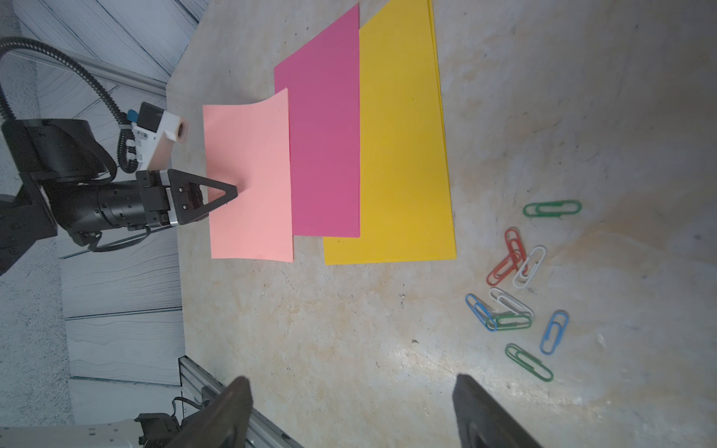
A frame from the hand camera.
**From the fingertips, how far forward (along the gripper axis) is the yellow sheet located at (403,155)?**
The yellow sheet located at (403,155) is 16.1 centimeters ahead.

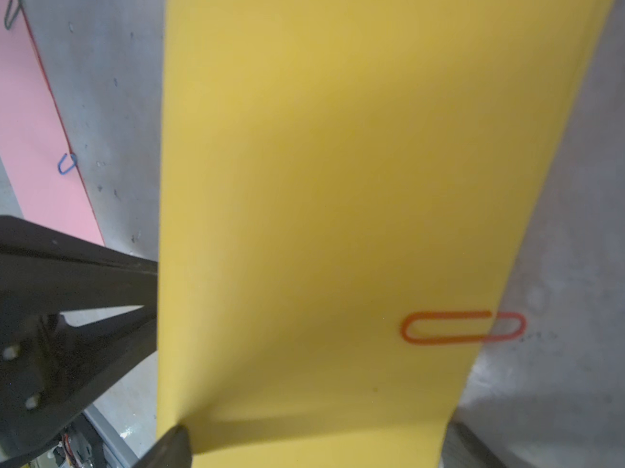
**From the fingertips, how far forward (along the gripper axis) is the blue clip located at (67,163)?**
The blue clip located at (67,163) is 14.2 centimeters ahead.

